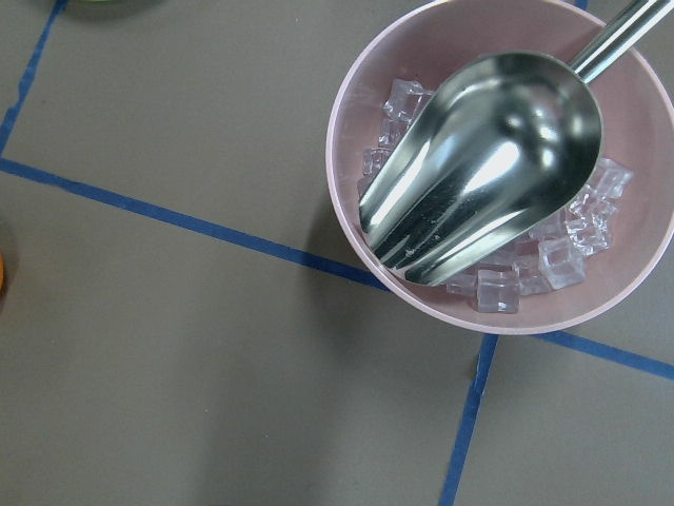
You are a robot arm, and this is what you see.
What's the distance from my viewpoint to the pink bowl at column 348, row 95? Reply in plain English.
Estimated at 11.5 in.
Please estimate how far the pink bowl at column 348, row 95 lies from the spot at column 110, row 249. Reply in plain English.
Close to 8.4 in.
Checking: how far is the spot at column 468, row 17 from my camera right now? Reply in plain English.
Around 12.2 in.
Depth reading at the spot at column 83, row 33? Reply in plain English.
15.5 in from the camera.
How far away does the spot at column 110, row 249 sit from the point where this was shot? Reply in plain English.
Approximately 14.4 in.
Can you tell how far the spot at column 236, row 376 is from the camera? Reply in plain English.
13.9 in or so.
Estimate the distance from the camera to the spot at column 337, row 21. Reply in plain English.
Looks like 15.4 in.
